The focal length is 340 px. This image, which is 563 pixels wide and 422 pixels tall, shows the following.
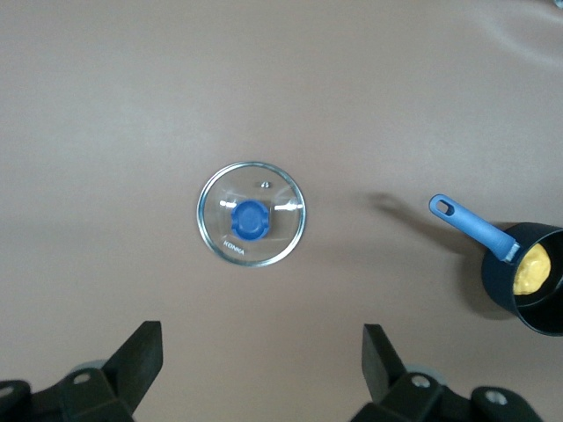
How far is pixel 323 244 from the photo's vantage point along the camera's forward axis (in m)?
0.568

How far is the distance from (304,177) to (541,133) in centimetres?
39.9

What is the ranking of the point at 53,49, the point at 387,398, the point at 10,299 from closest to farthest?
the point at 387,398 < the point at 53,49 < the point at 10,299

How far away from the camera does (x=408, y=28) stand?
1.724ft

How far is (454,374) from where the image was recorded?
614mm

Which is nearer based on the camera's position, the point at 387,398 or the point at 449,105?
the point at 387,398

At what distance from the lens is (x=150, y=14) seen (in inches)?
19.87

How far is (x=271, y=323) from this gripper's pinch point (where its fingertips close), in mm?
437

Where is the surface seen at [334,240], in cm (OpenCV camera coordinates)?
(8.4, 4.3, 56.8)

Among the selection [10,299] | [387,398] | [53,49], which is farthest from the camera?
[10,299]

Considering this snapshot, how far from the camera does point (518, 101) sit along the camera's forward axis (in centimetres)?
55.0

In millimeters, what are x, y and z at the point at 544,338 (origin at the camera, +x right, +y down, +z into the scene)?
(473, 224, 613)

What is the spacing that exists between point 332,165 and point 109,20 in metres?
0.400

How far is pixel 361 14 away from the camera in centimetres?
51.9

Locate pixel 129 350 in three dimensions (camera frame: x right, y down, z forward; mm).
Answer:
(-56, 49, 123)

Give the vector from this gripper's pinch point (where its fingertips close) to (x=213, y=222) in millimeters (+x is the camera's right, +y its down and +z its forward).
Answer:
(-105, -49, 389)

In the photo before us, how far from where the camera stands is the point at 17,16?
19.53 inches

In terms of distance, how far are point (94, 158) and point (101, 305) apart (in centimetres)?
24.2

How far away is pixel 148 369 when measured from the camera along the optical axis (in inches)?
5.34

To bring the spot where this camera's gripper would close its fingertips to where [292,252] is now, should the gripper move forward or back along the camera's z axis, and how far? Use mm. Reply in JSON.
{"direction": "forward", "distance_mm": 403}

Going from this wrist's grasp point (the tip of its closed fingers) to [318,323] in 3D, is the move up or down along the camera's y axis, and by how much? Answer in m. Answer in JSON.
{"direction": "down", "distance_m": 0.126}

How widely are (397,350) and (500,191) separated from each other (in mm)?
326

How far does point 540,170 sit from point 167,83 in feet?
2.046

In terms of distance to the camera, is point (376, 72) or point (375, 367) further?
point (376, 72)

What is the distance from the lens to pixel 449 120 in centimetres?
54.9

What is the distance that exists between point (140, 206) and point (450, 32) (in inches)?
22.13
